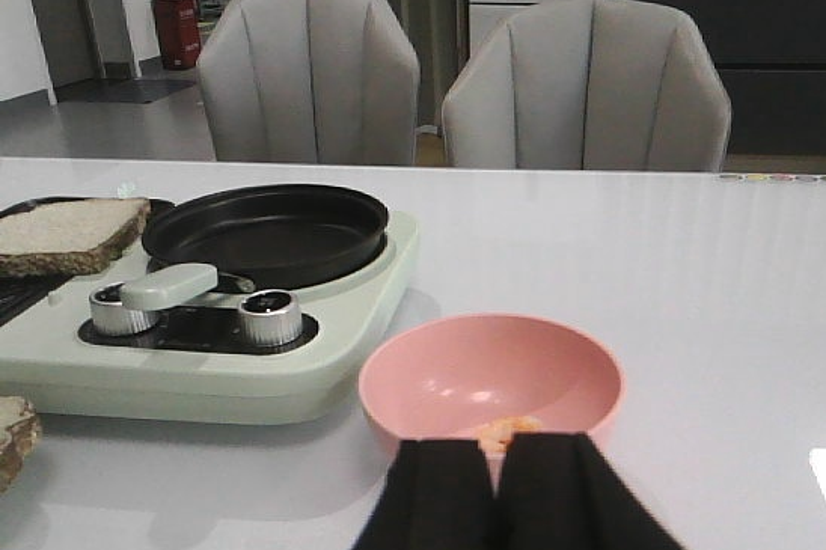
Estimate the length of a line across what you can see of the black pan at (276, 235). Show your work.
True size ~ 16.0 cm
Opposite edges: (142, 236), (383, 236)
Apparent size = 383 - 142 = 241 px
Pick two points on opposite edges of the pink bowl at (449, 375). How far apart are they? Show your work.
True size ~ 13.0 cm
Opposite edges: (359, 387), (621, 376)
Apparent size = sqrt((621 - 359)**2 + (387 - 376)**2) = 262 px
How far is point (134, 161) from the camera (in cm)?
94.0
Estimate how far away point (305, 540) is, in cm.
35.3
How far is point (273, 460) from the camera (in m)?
0.406
